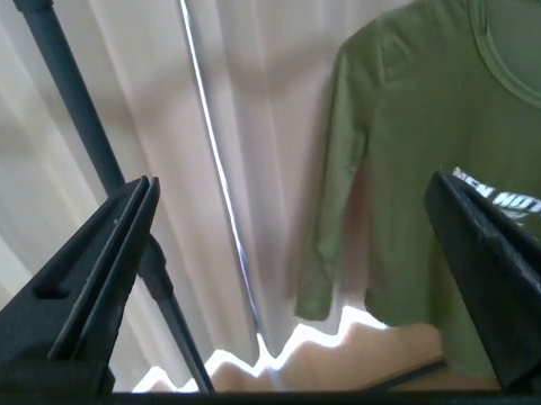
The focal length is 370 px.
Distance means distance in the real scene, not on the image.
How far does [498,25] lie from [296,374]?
0.95 metres

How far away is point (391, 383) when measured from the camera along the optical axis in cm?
98.5

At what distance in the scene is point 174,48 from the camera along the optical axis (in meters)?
0.45

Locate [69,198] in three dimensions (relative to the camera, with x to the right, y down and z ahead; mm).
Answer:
(-298, -6, 536)

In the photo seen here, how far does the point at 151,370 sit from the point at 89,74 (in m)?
0.73

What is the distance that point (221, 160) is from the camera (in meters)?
0.58

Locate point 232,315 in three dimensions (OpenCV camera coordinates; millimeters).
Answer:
(-89, 261, 848)

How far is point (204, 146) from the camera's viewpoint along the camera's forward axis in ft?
1.81

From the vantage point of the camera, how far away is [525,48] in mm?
306

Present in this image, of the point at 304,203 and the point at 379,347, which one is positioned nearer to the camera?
the point at 304,203

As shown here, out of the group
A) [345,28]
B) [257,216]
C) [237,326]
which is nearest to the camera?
[345,28]

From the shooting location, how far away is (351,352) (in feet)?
3.43

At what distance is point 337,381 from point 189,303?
500mm

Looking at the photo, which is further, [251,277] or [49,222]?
[251,277]

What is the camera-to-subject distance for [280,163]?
2.024ft

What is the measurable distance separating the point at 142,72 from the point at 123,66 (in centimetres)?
2.3

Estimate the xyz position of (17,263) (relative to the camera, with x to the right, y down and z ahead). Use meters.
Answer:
(-0.411, 0.100, 0.584)

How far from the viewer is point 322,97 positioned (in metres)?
0.56

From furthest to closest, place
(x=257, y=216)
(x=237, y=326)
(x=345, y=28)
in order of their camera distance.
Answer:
(x=237, y=326)
(x=257, y=216)
(x=345, y=28)

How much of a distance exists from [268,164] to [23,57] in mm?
360

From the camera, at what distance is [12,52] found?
40.7cm

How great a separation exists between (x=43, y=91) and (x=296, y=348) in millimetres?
903

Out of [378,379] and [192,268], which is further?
[378,379]
